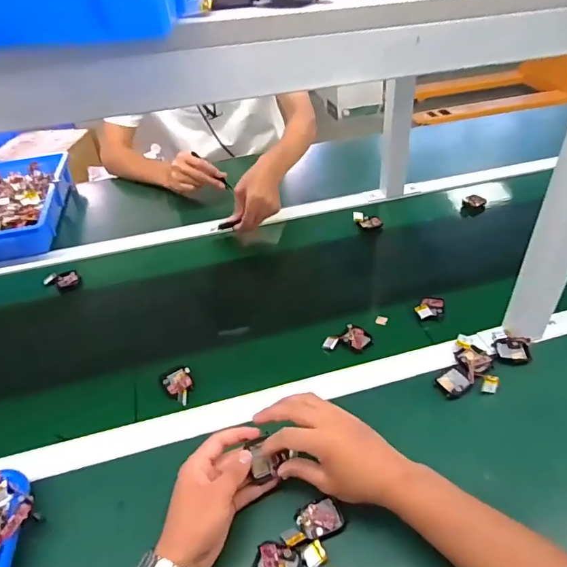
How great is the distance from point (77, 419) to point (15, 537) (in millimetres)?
282

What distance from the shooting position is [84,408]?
2.372 ft

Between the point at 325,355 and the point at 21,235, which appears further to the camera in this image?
the point at 21,235

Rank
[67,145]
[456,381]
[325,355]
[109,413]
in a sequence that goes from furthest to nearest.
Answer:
1. [67,145]
2. [109,413]
3. [325,355]
4. [456,381]

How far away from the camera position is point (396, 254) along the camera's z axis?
1021 millimetres

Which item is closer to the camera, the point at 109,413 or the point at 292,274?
the point at 109,413

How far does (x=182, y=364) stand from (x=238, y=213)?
317 mm

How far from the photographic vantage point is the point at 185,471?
0.43 meters

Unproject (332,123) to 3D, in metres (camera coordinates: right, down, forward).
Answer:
(0.303, -0.968, 2.741)

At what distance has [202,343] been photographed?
0.86 m

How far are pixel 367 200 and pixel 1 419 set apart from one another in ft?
2.35

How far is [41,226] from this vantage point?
32.76 inches

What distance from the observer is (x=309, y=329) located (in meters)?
0.64

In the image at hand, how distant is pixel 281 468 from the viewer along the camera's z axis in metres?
0.45

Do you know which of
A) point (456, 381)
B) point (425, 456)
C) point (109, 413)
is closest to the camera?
point (425, 456)

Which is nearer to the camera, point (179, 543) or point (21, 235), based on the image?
point (179, 543)

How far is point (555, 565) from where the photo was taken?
337 mm

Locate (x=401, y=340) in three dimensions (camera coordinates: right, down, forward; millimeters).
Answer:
(166, 81, 619)

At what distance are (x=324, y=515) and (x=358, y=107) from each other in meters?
2.52

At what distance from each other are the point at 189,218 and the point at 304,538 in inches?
27.65

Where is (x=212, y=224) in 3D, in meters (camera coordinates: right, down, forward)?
(-0.130, -0.109, 0.842)

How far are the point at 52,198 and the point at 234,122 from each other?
44.1 centimetres

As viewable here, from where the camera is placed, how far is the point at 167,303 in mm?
837
